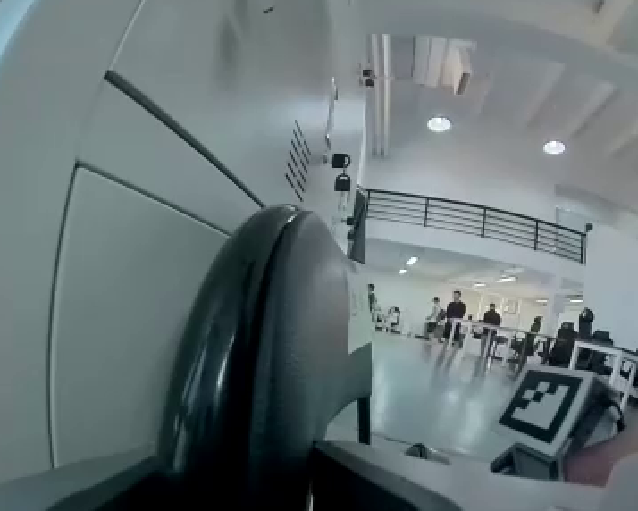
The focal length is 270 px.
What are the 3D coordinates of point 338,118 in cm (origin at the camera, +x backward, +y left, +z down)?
(-45.3, -3.9, -22.8)

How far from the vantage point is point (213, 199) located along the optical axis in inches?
5.05

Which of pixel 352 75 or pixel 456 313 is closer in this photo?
pixel 352 75

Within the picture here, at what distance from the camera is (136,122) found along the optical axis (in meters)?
0.076

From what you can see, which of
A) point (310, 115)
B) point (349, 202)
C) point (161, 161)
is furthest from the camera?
point (349, 202)

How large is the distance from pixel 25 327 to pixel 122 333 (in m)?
0.036

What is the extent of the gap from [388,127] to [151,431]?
7.735 metres

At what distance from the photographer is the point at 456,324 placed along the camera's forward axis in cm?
652.5

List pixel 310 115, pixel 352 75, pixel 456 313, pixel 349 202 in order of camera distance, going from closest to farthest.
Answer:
pixel 310 115 → pixel 352 75 → pixel 349 202 → pixel 456 313

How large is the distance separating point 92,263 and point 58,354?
3.0 centimetres

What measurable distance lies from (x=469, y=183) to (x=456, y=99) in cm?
205.7

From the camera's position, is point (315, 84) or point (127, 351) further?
point (315, 84)

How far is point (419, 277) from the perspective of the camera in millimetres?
7401

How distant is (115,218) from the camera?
7.1 cm

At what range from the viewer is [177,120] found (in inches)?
3.77

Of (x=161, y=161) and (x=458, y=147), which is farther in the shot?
(x=458, y=147)

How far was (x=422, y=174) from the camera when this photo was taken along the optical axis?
23.627 ft

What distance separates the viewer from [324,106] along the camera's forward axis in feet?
1.145

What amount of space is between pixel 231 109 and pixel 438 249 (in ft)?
24.917

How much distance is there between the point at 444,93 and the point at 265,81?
7007 mm

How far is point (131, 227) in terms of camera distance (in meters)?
0.079

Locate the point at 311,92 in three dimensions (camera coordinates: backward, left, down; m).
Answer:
(-0.284, 0.001, -0.176)

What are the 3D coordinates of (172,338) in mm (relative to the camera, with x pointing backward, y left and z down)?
(-105, 65, 36)
